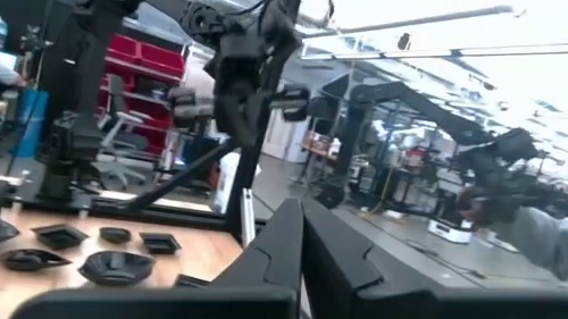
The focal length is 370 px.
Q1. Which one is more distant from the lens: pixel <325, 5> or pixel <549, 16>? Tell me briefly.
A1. Pixel <325, 5>.

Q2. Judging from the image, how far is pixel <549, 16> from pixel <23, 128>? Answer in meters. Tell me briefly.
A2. It comes to 4.88 m.

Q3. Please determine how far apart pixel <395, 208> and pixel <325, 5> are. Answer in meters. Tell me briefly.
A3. Close to 2.59 m.

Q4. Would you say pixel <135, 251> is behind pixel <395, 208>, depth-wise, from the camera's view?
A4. no

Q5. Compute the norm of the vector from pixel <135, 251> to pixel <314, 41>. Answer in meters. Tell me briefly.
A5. 4.58 m

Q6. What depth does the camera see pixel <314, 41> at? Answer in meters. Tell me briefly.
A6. I'd estimate 4.81 m.

